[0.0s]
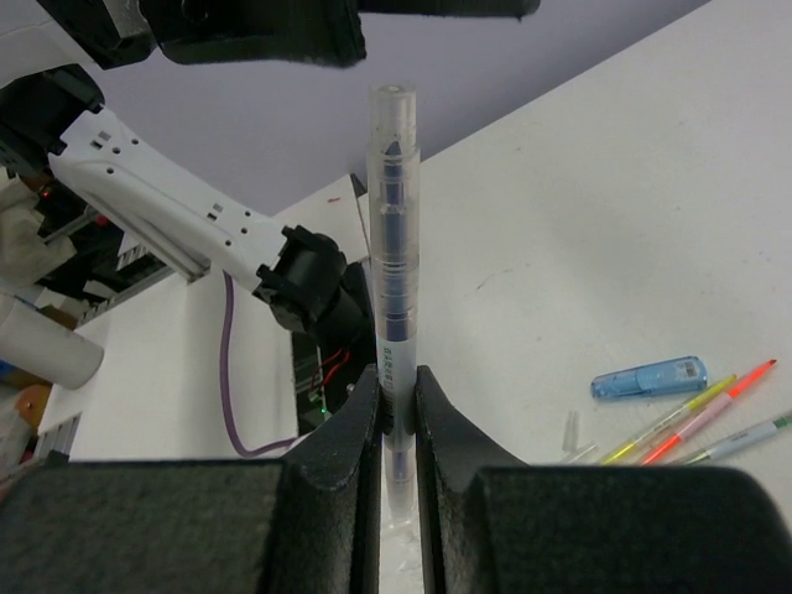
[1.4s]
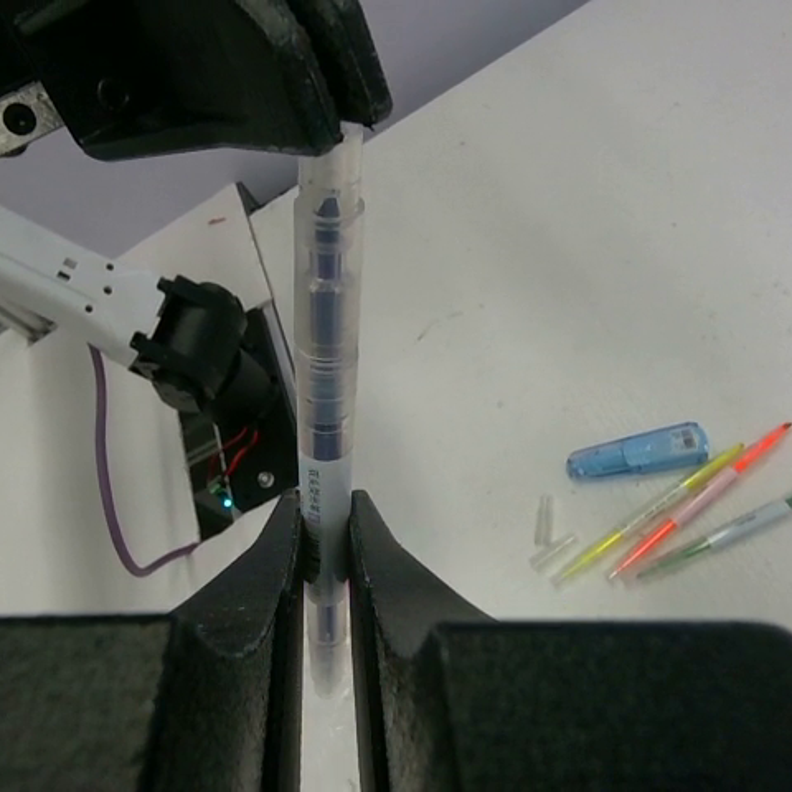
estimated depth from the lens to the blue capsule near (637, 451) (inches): 16.3
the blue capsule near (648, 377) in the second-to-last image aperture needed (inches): 1.0
